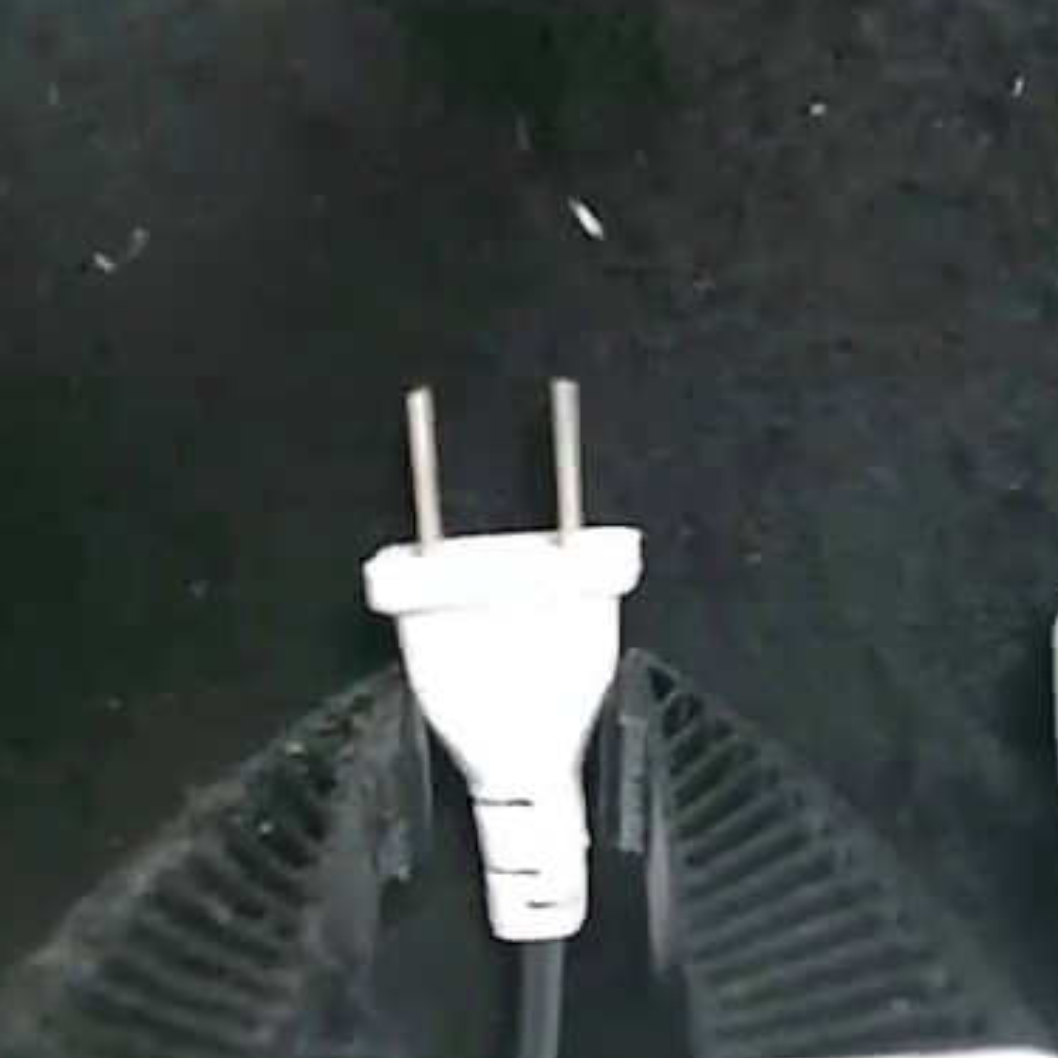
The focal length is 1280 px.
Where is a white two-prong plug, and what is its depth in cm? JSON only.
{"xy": [504, 615], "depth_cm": 11.6}
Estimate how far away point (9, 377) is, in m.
0.120
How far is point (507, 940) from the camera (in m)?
0.129
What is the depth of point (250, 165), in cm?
11.7
